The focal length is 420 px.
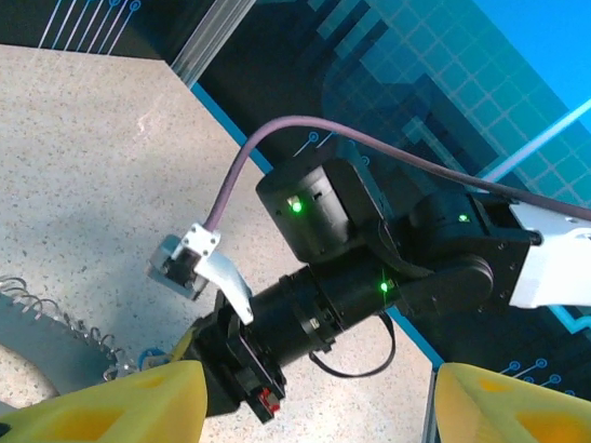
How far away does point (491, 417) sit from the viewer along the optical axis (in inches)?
2.56

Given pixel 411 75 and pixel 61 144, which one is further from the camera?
pixel 411 75

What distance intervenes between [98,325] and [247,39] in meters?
0.568

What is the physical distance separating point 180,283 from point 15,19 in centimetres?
41.5

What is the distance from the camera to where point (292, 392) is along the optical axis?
0.450m

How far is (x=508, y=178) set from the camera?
0.642 metres

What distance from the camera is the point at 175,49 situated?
74.1cm

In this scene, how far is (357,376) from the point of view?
1.691 feet

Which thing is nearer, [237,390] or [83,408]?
[83,408]

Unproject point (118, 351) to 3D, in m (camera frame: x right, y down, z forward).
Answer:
(-0.146, 0.108, 0.351)

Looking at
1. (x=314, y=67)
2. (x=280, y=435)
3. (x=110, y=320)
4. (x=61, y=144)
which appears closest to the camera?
(x=110, y=320)

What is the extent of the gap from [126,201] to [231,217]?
0.150 m

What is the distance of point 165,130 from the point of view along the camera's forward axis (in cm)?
60.9

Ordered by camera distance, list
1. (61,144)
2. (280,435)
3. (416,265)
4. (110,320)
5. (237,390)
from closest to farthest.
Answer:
(416,265) → (237,390) → (110,320) → (280,435) → (61,144)

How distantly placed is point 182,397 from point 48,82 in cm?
53.9

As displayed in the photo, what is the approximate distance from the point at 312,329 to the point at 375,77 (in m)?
0.512

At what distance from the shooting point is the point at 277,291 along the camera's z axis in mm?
298

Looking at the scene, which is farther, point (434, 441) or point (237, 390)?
point (434, 441)

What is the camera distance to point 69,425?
0.070 metres

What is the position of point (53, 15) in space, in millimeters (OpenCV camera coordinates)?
(-289, -246, 516)

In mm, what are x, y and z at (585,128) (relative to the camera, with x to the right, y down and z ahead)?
(417, -135, 584)

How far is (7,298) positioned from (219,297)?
157 millimetres

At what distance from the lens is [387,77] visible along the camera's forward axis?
67.2cm
